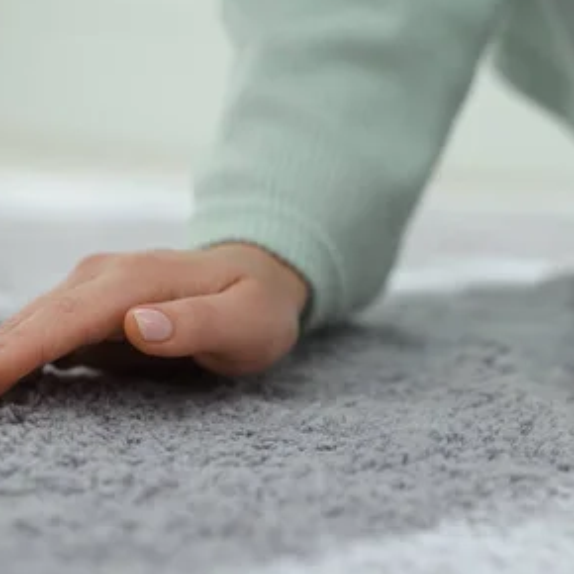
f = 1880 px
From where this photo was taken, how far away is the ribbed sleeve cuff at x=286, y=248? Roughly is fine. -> 75 cm.
